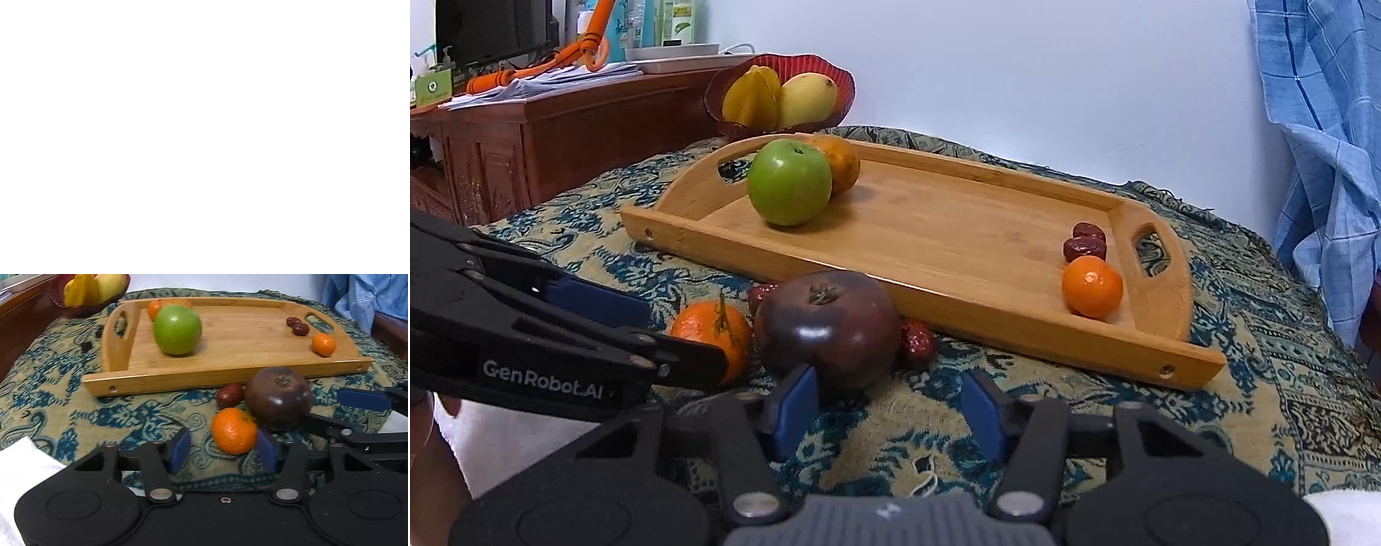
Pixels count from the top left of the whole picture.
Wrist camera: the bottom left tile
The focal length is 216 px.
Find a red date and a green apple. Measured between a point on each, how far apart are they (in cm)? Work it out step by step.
Red date: at (229, 395), depth ≈ 20.7 cm
Green apple: at (177, 329), depth ≈ 23.0 cm
Offset in the image plane ≈ 9.1 cm
Depth offset = 23.0 − 20.7 = 2.3 cm
Distance = √(offset in the image plane² + depth offset²) = √(9.1² + 2.3²) = 9.4 cm
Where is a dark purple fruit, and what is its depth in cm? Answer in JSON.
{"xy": [278, 396], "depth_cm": 18.3}
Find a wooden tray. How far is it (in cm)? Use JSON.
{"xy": [226, 377], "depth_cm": 22.3}
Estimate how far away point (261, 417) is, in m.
0.186
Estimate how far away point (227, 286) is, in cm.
74.1
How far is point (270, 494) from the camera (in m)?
0.061
